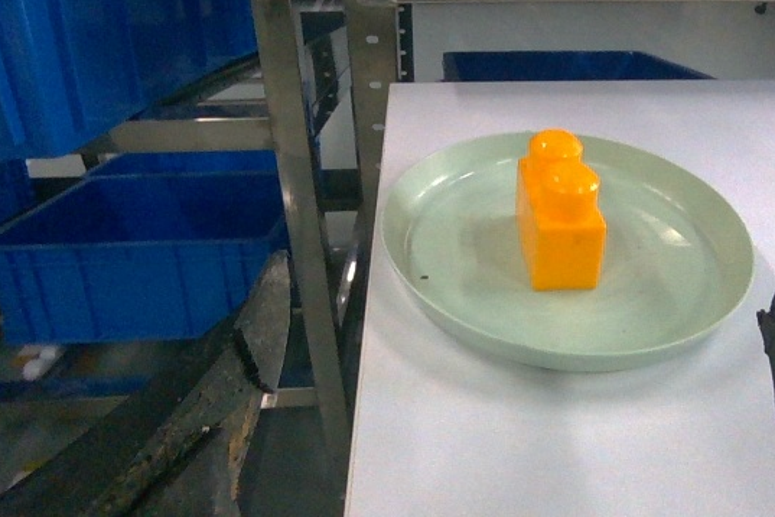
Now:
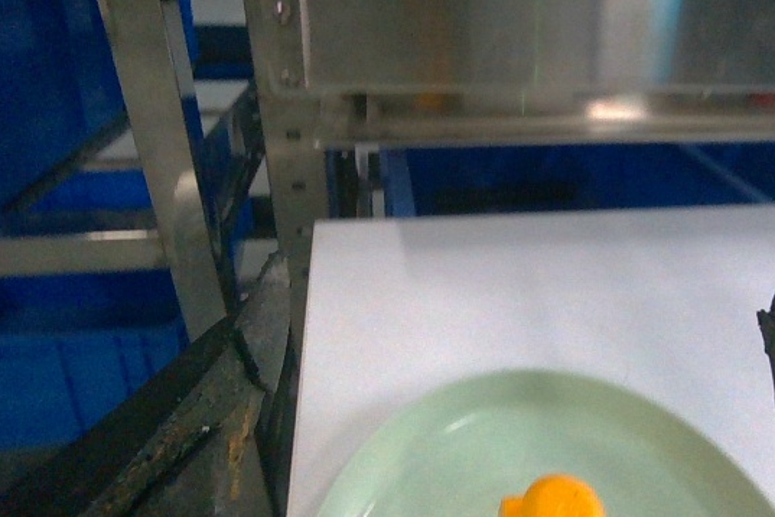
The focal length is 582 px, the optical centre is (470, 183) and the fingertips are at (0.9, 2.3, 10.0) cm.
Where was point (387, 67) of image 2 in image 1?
out of view
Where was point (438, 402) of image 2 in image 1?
[479, 145]
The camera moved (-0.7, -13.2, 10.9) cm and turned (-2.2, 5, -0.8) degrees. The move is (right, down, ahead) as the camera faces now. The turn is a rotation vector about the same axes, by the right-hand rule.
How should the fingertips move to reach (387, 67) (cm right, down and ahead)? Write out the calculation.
Match in image 1: out of view, so can't triangulate
Depth ≈ 29.5 cm
Right of the camera = (x − centre x) × depth / focal length = (387 − 470) × 29.5 / 582 = -4.2 cm
Down from the camera = (y − centre y) × depth / focal length = (67 − 183) × 29.5 / 582 = -5.9 cm
From the fingertips = (right, down, depth) − fingertips = (-4.2, -5.9, 29.5) − (0.9, 2.3, 10.0) = (-5.1, -8.2, 19.5) cm
Between the fingers? no
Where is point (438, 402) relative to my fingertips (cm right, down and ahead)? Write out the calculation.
Match in image 1: (479, 145)
Lens distortion: small
Corrected for the turn = (479, 145) rotated by (2.2, -5, 0.8) degrees = (429, 122)
Parallax in y = 122 − 402 = -280 px
Pixels from centre = 122 − 183 = -61 px
Depth = (focal length × move down − pixels from centre × move ahead) / parallax = (582 × (-13.2) − (-61) × 10.9) / (-280) = (-7682.4 − (-664.9)) / (-280) = -7017.5 / (-280) = 25.1 cm
Right of the camera = (x − centre x) × depth / focal length = (438 − 470) × 25.1 / 582 = -1.4 cm
Down from the camera = (y − centre y) × depth / focal length = (402 − 183) × 25.1 / 582 = 9.4 cm
From the fingertips = (right, down, depth) − fingertips = (-1.4, 9.4, 25.1) − (0.9, 2.3, 10.0) = (-2.3, 7.1, 15.1) cm
Between the fingers? no
